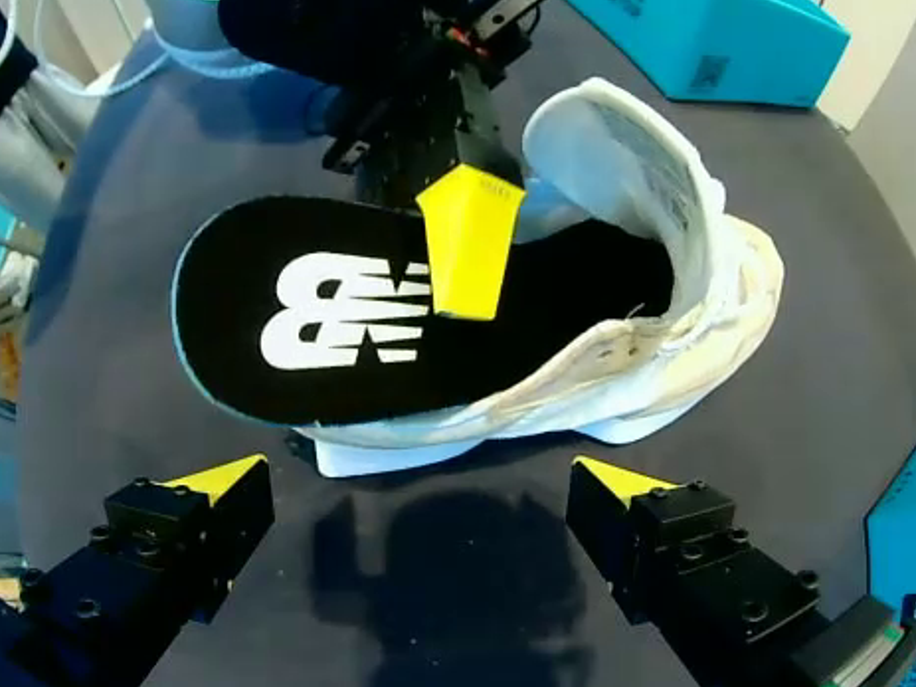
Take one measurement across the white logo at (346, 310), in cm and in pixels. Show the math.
Real span ≈ 2.7 cm
Edges: (346, 256), (346, 365)
Span in pixels = 365 - 256 = 109 px
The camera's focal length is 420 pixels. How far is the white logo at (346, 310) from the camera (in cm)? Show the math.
Distance = focal length · real span / span in pixels = 420 · 2.7 / 109 = 10.4 cm
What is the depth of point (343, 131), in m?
0.169
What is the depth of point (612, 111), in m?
0.091
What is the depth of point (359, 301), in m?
0.103
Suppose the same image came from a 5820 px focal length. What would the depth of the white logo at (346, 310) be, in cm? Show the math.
Distance = focal length · real span / span in pixels = 5820 · 2.7 / 109 = 144.2 cm
